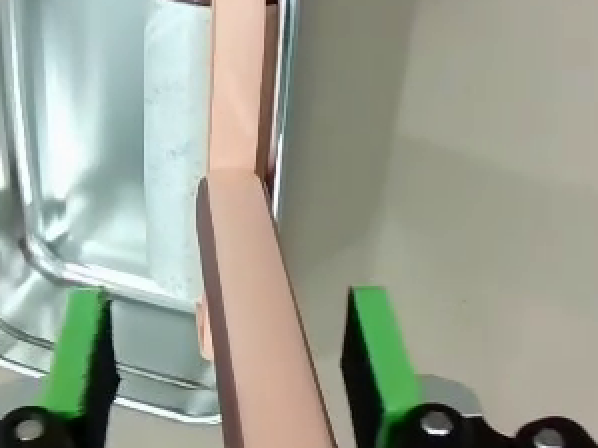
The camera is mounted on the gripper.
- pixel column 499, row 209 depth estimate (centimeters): 25
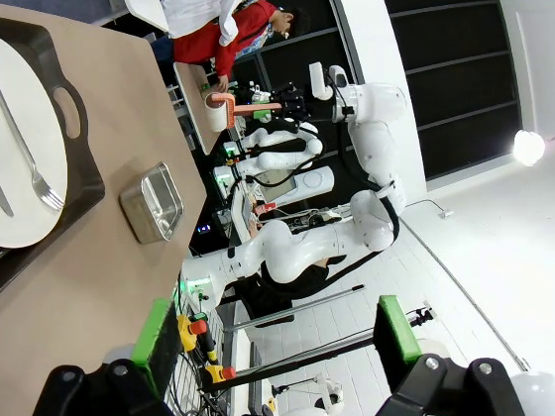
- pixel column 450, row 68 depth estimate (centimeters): 453
